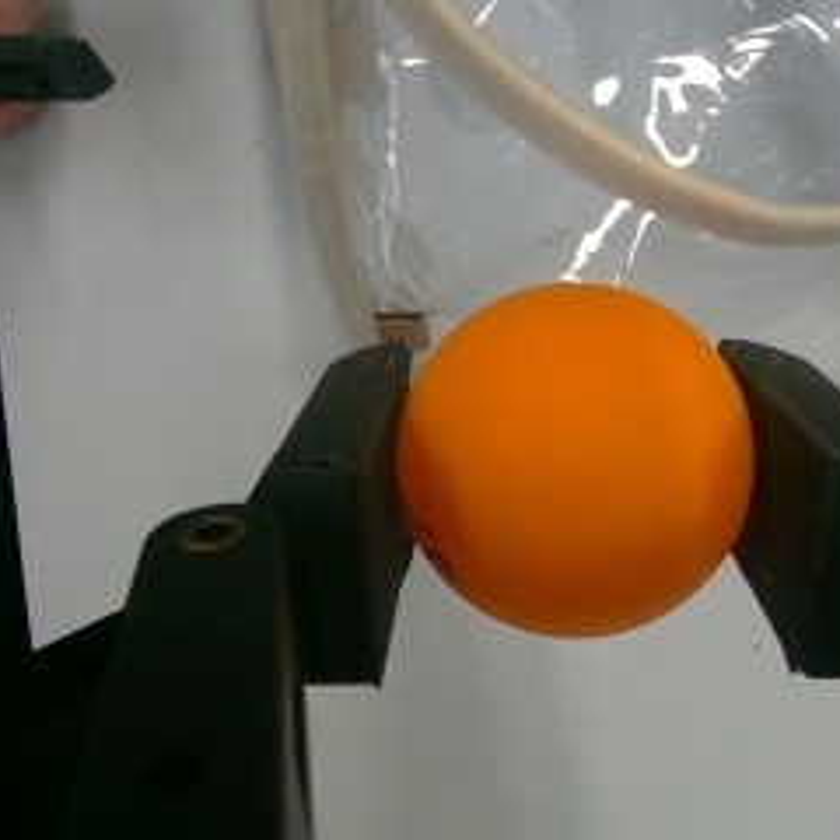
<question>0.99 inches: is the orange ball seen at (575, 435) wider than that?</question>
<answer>yes</answer>
